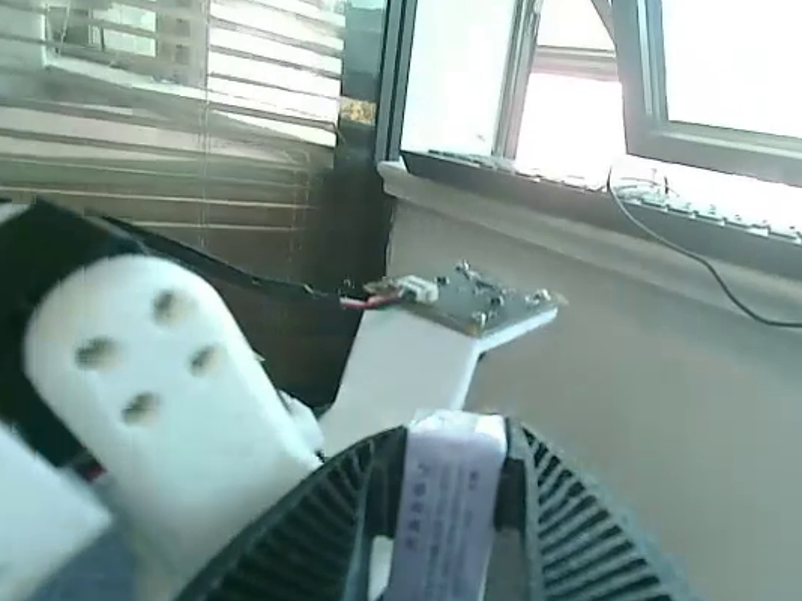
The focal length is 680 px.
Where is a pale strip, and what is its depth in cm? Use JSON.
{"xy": [439, 555], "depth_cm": 11.4}
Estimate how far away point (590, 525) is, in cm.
9.8
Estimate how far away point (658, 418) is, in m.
0.51
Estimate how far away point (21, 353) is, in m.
0.09
